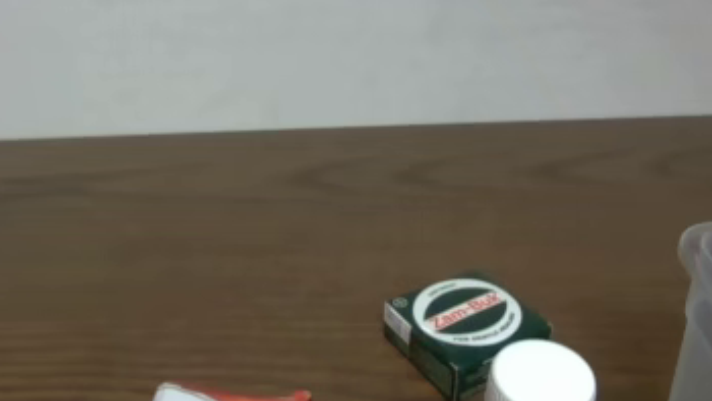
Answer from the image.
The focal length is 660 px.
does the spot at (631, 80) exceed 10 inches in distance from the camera Yes
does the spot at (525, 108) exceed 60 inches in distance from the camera No
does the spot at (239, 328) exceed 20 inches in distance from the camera No
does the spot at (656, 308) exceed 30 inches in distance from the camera No
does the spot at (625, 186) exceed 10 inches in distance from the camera Yes
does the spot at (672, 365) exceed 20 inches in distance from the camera No
